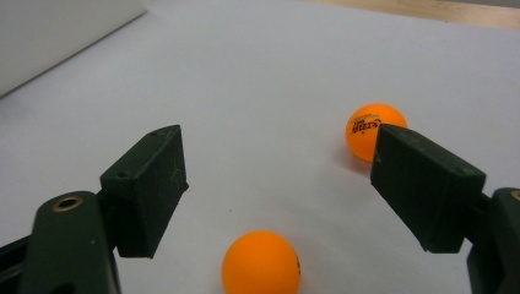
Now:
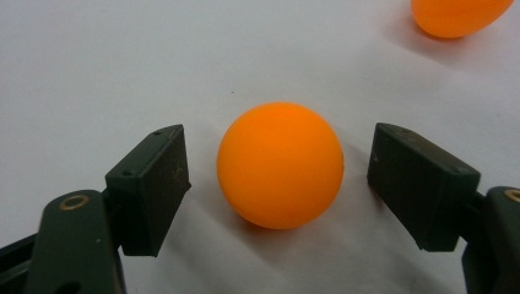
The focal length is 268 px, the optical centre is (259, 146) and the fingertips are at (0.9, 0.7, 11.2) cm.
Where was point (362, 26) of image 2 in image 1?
[318, 153]
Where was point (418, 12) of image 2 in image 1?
[353, 144]
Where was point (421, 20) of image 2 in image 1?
[355, 150]
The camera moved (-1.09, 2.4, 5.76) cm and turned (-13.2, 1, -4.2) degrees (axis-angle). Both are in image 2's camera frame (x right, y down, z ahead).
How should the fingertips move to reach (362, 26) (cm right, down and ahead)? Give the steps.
Match in image 1: (318, 153)
Lens distortion: small
Without the rotation = (318, 153) rotated by (13.2, -1, 4.2) degrees = (316, 95)
Parallax in y = 95 - 26 = 69 px
Pixels from centre = 95 - 146 = -51 px
Depth = (focal length * move down - pixels from centre * move ahead) / parallax = (268 * 2.4 - (-51) * 5.76) / 69 = (643.2 - (-293.76)) / 69 = 936.96 / 69 = 13.6 cm
Right of the camera = (x - centre x) * depth / focal length = (362 - 259) * 13.6 / 268 = 5.2 cm
Down from the camera = (y - centre y) * depth / focal length = (26 - 146) * 13.6 / 268 = -6.1 cm
Offset = (right, down, depth) - fingertips = (5.2, -6.1, 13.6) - (0.9, 0.7, 11.2) = (4.3, -6.8, 2.4) cm
Would the fingertips close on that exact spot? no
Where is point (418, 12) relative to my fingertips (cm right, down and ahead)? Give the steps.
Match in image 1: (353, 144)
Lens distortion: small
Without the rotation = (353, 144) rotated by (13.2, -1, 4.2) degrees = (352, 88)
Parallax in y = 88 - 12 = 76 px
Pixels from centre = 88 - 146 = -58 px
Depth = (focal length * move down - pixels from centre * move ahead) / parallax = (268 * 2.4 - (-58) * 5.76) / 76 = (643.2 - (-334.08)) / 76 = 977.28 / 76 = 12.9 cm
Right of the camera ~ 7.8 cm
Down from the camera ~ -6.5 cm
Offset = (right, down, depth) - fingertips = (7.8, -6.5, 12.9) - (0.9, 0.7, 11.2) = (6.9, -7.2, 1.7) cm
Would the fingertips close on that exact spot? no
